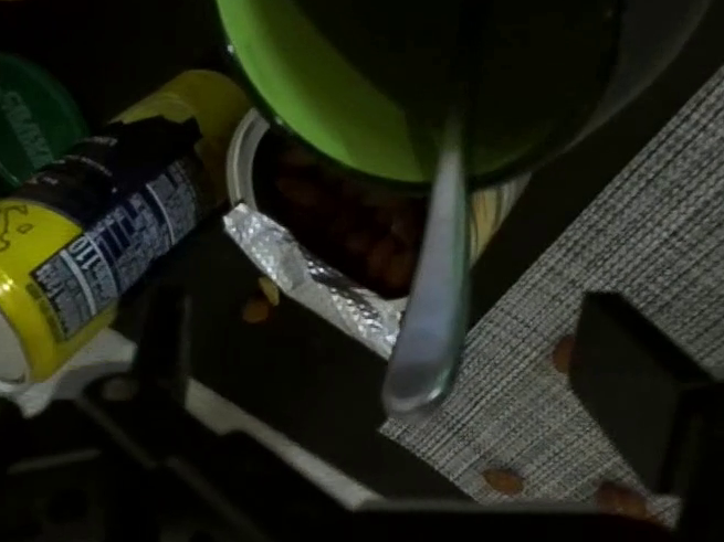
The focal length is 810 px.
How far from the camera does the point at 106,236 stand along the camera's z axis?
25.9 centimetres

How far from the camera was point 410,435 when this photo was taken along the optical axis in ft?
1.352

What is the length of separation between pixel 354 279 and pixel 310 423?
17.5 cm

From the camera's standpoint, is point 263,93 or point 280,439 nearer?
point 263,93

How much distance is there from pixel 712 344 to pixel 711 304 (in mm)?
18

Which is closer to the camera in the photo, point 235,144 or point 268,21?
point 268,21

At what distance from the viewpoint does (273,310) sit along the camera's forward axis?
406 millimetres

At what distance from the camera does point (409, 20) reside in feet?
0.728

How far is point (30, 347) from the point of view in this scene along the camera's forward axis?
0.234 meters

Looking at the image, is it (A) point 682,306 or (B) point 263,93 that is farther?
(A) point 682,306

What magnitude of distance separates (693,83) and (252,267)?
20.8cm

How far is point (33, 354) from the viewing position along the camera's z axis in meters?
0.236

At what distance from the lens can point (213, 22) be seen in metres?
0.182

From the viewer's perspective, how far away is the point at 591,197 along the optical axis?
29.7 cm

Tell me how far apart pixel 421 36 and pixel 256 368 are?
255mm

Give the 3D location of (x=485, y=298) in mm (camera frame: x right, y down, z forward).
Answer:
(49, 11, 343)

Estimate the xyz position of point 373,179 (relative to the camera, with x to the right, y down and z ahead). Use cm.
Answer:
(0.2, -2.2, 19.2)

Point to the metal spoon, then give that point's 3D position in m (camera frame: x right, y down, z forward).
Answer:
(433, 296), at (0.013, 0.005, 0.161)
